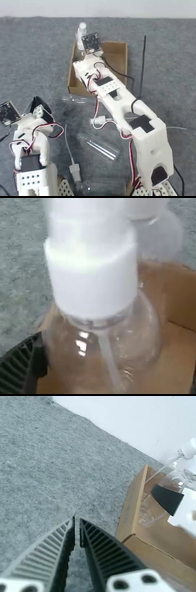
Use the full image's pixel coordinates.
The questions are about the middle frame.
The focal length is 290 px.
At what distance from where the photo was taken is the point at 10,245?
0.262 m

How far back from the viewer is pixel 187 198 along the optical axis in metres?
0.289

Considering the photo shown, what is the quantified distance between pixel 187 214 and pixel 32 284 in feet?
0.523

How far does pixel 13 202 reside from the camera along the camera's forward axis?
11.87 inches

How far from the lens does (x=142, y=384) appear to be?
6.97 inches

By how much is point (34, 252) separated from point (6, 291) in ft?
0.158

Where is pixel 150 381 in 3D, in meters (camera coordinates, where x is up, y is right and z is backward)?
(-0.051, 0.031, -0.177)

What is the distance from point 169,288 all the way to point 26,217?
0.552ft

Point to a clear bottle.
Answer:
(98,341)

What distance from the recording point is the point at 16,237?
268 millimetres

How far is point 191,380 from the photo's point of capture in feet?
0.578

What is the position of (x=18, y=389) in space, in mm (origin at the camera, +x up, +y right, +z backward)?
(-33, -28, -102)

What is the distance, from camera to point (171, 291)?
193 mm

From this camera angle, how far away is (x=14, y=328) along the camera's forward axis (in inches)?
8.09
